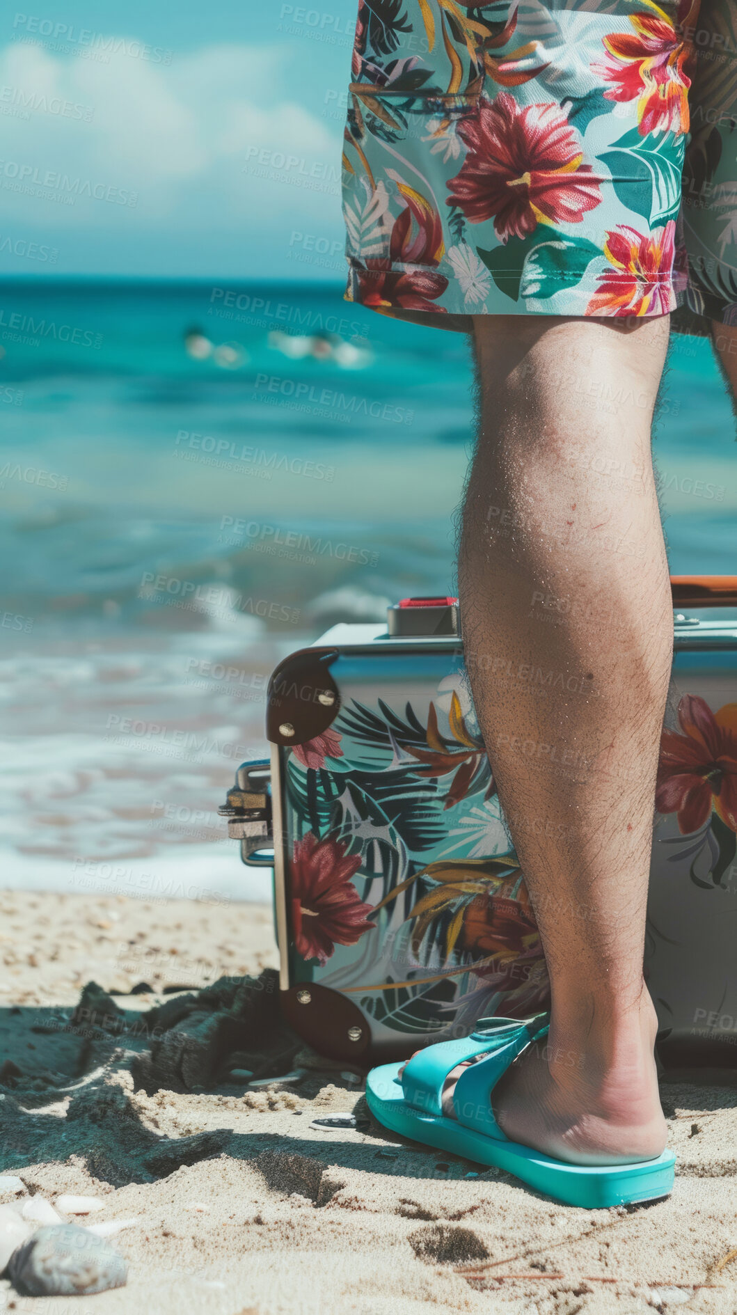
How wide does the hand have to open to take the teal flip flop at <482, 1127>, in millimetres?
Approximately 93 millimetres.
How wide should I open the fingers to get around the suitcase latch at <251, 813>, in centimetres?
roughly 3.6 centimetres
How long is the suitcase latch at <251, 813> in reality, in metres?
Roughly 0.074 metres at its longest.
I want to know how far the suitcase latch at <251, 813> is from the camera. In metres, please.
Roughly 1.136 metres.
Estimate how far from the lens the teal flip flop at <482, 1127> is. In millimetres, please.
That's 896 millimetres.
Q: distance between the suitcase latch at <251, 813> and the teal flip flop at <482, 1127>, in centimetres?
Looks like 32.0 centimetres.
